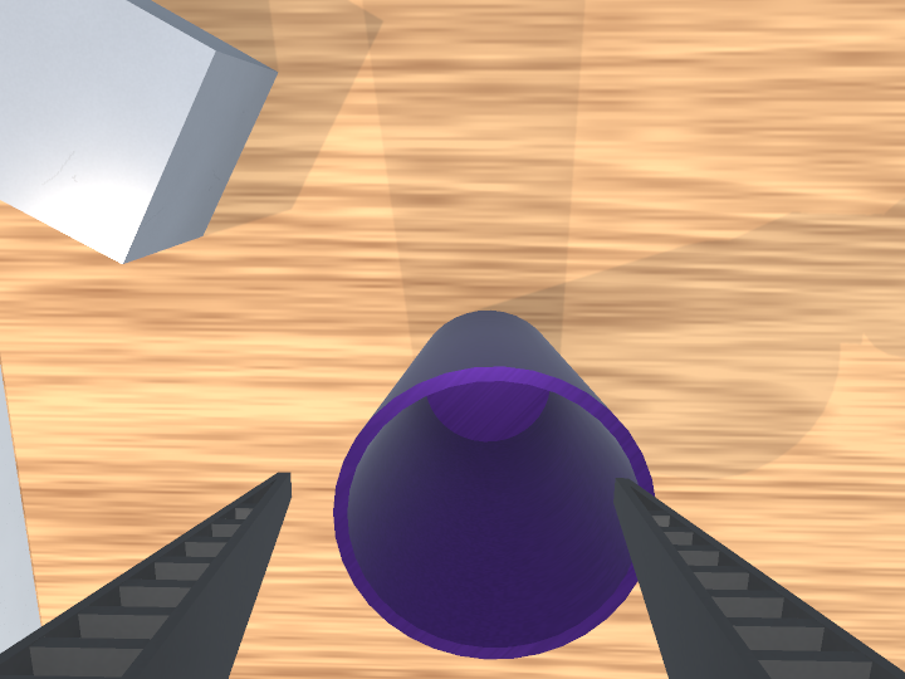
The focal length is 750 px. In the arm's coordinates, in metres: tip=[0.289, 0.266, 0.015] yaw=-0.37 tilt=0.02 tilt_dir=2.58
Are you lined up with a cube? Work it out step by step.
Cube: at (121, 121)
Where the gripper would land: (462, 344)
Gap right in the image ~ -0.080 m
Gap up in the image ~ 0.067 m
Image right, in the arm's axes = (cos(yaw), sin(yaw)) = (cos(-0.37), sin(-0.37)) = (0.932, -0.362)
Image up, in the arm's axes = (-sin(yaw), cos(yaw)) = (0.362, 0.932)
Move = gap right * image right + gap up * image up = -0.080 * (0.932, -0.362) + 0.067 * (0.362, 0.932) = (-0.050, 0.091) m
Target = tip + move = (0.289, 0.266) + (-0.050, 0.091) = (0.239, 0.357) m
Length of the move = sqrt((-0.050)**2 + 0.091**2) = 0.104 m
Lined up (within 0.02 m)? 0.104 >= 0.02, so no
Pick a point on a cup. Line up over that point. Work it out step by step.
Cup: at (489, 496)
Where the gripper would land: (462, 344)
Gap right in the image ~ 0.009 m
Gap up in the image ~ -0.037 m
Image right, in the arm's axes = (cos(yaw), sin(yaw)) = (cos(-0.37), sin(-0.37)) = (0.932, -0.362)
Image up, in the arm's axes = (-sin(yaw), cos(yaw)) = (0.362, 0.932)
Move = gap right * image right + gap up * image up = 0.009 * (0.932, -0.362) + (-0.037) * (0.362, 0.932) = (-0.005, -0.038) m
Target = tip + move = (0.289, 0.266) + (-0.005, -0.038) = (0.284, 0.228) m
Length of the move = sqrt((-0.005)**2 + (-0.038)**2) = 0.038 m
Lined up to begin with (within 0.02 m)? 0.038 >= 0.02, so no
